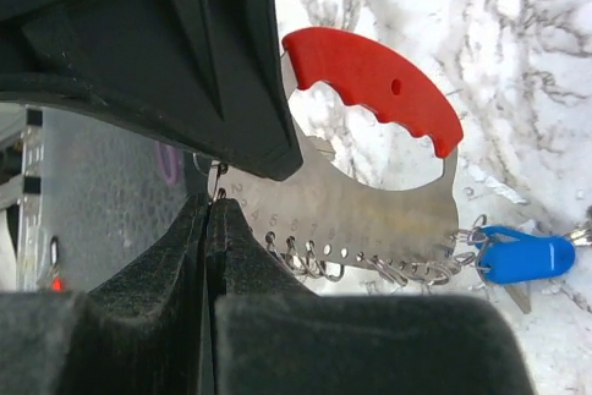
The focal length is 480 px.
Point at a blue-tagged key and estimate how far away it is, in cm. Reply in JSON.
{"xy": [515, 256], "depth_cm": 24.4}
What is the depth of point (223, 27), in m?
0.139
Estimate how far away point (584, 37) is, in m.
0.264
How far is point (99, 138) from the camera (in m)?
0.658
